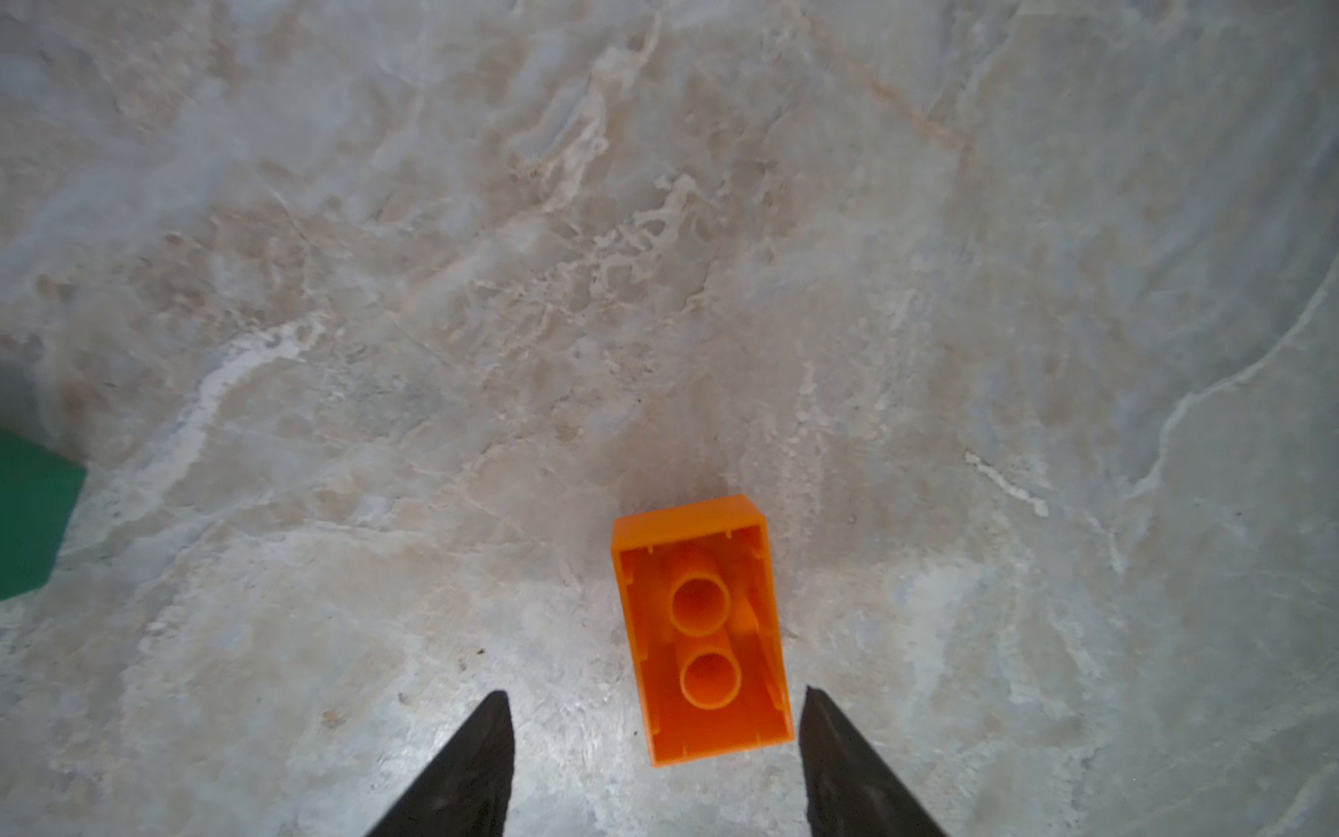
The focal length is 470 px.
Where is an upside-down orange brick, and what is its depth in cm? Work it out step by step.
Position in the image: (700, 632)
Edge pixels: (630, 643), (776, 615)
Size in the image = √((776 - 630)² + (643 - 615)²) = 149 px
Actual size ≈ 3.2 cm
Distance = focal length · actual size / size in the image = 470 · 3.2 / 149 = 10.1 cm
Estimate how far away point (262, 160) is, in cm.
11.1
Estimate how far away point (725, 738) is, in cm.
10.5
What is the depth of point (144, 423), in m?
0.117
